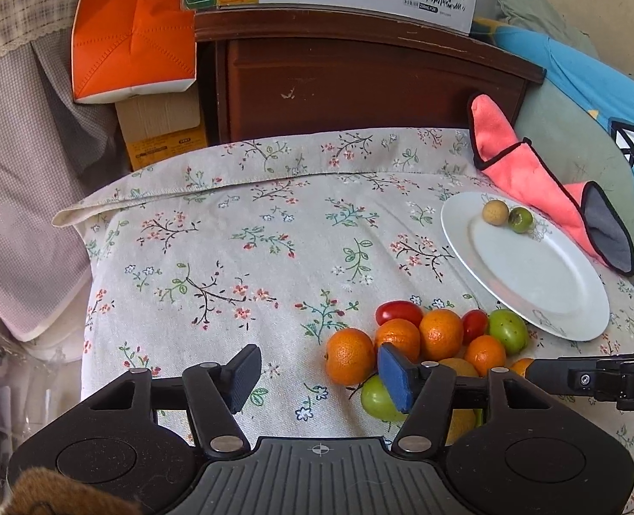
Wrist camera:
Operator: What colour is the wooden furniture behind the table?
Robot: Dark reddish brown
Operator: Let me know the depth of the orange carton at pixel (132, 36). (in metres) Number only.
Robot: 0.278
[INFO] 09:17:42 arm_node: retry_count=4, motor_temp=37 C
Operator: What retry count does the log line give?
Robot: The log line gives a retry count of 4.
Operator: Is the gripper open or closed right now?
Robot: The gripper is open.
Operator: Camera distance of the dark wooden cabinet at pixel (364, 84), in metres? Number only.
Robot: 0.328
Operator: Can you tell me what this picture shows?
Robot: A black gripper is reaching over a table with a floral cloth, where a pile of small fruits sits near a plate, with a wooden piece of furniture behind.
